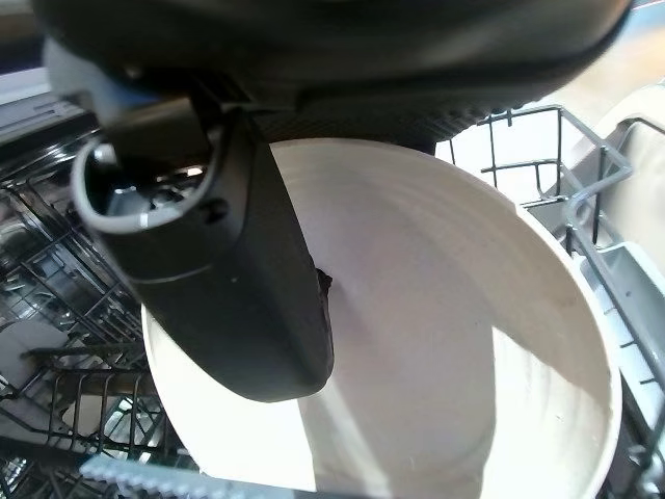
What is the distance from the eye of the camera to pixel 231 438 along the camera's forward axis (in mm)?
160

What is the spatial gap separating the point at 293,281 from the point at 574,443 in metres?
0.11

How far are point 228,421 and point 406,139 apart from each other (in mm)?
155

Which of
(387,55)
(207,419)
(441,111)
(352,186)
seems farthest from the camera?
(207,419)

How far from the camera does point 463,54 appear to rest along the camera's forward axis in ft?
0.16

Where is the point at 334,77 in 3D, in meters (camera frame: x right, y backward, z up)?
(0.001, -0.053, 0.030)

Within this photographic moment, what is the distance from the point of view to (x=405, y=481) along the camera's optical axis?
0.474ft

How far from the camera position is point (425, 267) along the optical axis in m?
0.13

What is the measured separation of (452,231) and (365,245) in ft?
0.12

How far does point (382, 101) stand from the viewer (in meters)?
0.06

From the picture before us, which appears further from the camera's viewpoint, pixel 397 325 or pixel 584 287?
pixel 397 325

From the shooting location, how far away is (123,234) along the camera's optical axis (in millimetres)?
49

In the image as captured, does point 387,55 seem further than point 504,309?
No

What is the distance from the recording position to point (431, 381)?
0.456 ft

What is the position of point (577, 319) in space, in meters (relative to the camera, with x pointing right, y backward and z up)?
(0.073, -0.092, -0.018)

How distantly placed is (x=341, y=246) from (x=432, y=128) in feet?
0.20

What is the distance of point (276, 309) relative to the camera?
6.7 centimetres

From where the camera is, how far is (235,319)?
0.06 m

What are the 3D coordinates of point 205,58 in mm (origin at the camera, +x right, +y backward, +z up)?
(-19, -48, 30)

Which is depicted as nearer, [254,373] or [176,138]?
[176,138]

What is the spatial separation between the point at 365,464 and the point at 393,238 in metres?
0.11

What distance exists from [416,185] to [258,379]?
0.08 m

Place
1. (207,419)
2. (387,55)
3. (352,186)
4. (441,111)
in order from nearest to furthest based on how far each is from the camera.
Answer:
(387,55) < (441,111) < (352,186) < (207,419)
